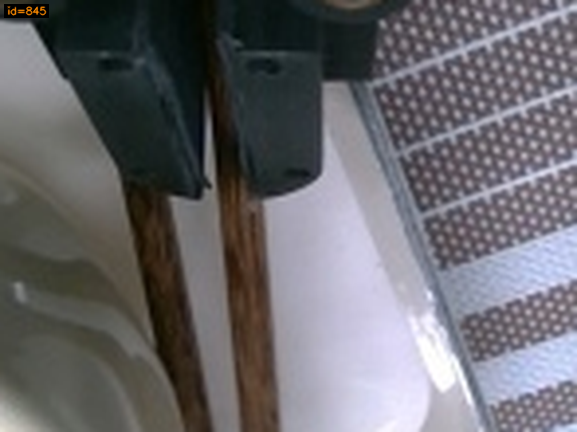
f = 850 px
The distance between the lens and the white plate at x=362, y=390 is 159 millimetres.
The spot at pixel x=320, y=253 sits 143 millimetres from the camera.
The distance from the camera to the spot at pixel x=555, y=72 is 127 millimetres.
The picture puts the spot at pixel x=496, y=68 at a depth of 126 millimetres.
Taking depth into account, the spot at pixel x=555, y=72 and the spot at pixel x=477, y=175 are 21 millimetres apart.
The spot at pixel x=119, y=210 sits 133 millimetres from the camera.
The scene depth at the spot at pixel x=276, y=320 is 150 millimetres.
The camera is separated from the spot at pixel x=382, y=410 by 161 millimetres.
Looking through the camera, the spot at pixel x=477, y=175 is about 136 millimetres away.
